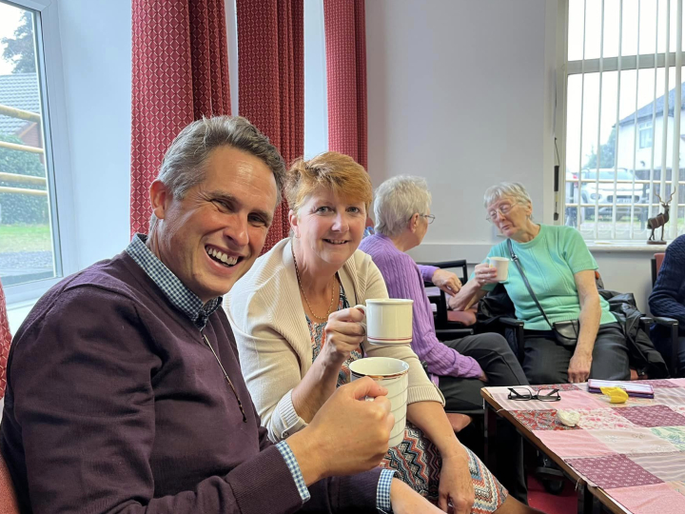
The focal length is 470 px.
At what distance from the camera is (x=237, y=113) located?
2.08 m

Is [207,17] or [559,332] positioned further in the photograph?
[559,332]

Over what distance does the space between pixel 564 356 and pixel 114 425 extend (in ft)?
8.15

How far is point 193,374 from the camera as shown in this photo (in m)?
0.77

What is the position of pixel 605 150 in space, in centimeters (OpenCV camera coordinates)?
(230, -93, 427)

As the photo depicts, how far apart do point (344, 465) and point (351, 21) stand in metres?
3.85

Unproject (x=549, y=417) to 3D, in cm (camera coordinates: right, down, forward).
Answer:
(59, 46, 139)

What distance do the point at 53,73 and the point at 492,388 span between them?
1.86 metres

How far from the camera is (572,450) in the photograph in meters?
1.20

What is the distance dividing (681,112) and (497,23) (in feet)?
5.64

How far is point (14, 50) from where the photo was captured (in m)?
1.51

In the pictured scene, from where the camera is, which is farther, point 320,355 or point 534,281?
point 534,281

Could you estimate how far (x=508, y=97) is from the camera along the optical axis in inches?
164

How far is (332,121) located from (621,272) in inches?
107

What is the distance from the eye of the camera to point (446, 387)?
2.01 meters

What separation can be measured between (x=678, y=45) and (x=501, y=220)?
8.69 ft

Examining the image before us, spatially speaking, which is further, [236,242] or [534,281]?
[534,281]

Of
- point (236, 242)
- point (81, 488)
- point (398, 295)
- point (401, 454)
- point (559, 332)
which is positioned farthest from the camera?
point (559, 332)

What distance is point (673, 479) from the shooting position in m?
1.07

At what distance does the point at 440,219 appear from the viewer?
4.33m

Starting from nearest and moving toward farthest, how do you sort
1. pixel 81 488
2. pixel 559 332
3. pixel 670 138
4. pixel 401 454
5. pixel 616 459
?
pixel 81 488 → pixel 616 459 → pixel 401 454 → pixel 559 332 → pixel 670 138

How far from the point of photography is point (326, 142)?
393 cm

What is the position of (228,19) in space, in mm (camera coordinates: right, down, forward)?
(-487, -1015, 2011)
